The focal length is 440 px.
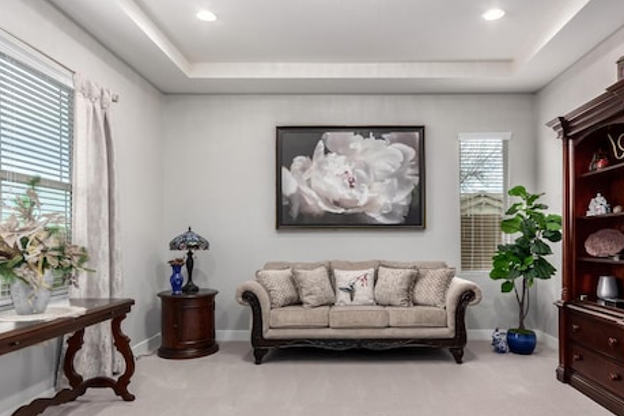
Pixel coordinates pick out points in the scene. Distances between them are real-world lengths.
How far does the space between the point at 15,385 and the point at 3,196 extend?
4.09 ft

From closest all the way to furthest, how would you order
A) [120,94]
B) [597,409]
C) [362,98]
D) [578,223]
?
[597,409] → [578,223] → [120,94] → [362,98]

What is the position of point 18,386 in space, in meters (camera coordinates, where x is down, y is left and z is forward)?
(1.20, 1.95, 3.01)

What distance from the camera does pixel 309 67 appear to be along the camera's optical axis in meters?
4.76

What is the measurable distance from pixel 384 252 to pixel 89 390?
10.4 feet

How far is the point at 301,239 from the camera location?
17.0 feet

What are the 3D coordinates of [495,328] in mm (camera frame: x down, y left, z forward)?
(1405, -2149, 4887)

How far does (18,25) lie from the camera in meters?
3.16

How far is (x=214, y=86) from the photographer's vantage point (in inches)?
200

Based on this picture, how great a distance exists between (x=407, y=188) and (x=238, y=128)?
2.11 m

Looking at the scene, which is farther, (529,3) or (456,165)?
(456,165)

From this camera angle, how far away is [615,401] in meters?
2.69

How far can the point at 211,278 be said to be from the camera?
17.1 ft

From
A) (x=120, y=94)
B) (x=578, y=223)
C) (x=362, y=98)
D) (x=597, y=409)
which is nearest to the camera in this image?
(x=597, y=409)

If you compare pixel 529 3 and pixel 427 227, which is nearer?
pixel 529 3

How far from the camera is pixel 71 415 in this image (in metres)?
2.96

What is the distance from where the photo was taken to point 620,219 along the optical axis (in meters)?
3.31

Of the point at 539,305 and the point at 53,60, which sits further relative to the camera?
the point at 539,305

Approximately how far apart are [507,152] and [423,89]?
126 cm

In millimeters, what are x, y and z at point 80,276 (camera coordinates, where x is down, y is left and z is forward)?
(541, 1784, 3526)

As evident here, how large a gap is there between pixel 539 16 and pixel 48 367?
15.7ft

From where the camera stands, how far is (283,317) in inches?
163

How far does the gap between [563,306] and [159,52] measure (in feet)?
13.7
